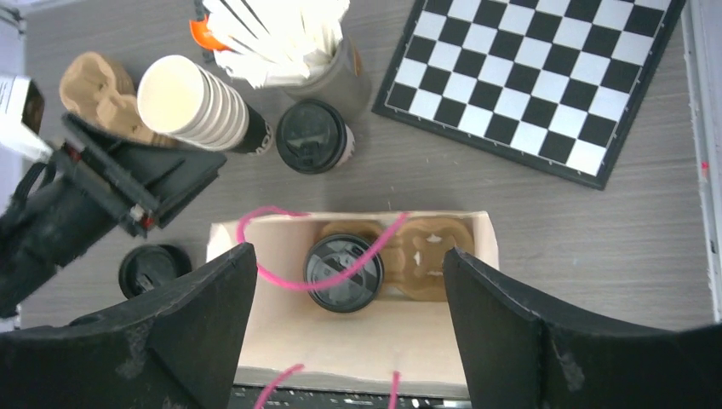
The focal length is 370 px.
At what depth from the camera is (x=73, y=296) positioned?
2.196 feet

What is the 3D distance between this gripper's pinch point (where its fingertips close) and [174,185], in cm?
23.1

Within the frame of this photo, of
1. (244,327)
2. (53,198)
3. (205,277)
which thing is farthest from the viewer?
(53,198)

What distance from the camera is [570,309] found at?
85 millimetres

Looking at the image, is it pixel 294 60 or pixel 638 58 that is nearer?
pixel 294 60

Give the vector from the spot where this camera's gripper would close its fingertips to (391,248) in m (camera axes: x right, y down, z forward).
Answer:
(0.052, 0.037, 0.373)

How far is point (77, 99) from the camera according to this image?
0.61 metres

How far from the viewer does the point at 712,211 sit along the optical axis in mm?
438

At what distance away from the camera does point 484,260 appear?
25.7cm

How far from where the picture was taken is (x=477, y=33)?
0.50 metres

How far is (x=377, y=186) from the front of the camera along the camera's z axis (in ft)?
1.77

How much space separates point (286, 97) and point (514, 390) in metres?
0.57

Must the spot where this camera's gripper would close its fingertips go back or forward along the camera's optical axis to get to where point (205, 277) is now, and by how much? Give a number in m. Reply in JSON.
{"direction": "back", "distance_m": 0.043}

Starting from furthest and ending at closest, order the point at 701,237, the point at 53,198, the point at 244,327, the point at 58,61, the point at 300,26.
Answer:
the point at 58,61 → the point at 701,237 → the point at 300,26 → the point at 53,198 → the point at 244,327

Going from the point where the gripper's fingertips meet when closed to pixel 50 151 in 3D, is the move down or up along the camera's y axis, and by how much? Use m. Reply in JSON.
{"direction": "up", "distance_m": 0.063}

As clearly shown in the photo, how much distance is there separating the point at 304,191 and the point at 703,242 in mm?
518

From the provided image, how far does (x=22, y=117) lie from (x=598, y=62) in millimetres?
600

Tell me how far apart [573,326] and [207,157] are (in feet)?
1.08

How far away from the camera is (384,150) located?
0.54 meters

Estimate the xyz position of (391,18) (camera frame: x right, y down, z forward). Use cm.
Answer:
(5.2, -28.5, 54.7)

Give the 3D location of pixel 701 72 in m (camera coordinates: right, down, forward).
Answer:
(0.421, -0.166, 0.446)

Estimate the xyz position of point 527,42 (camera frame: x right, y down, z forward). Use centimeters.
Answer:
(22.4, -21.9, 48.0)

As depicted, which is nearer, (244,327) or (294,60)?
(244,327)

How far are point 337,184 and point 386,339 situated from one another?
10.90 inches

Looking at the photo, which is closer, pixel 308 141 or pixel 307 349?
pixel 307 349

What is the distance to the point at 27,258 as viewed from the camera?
0.27 m

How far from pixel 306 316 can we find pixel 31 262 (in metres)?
0.26
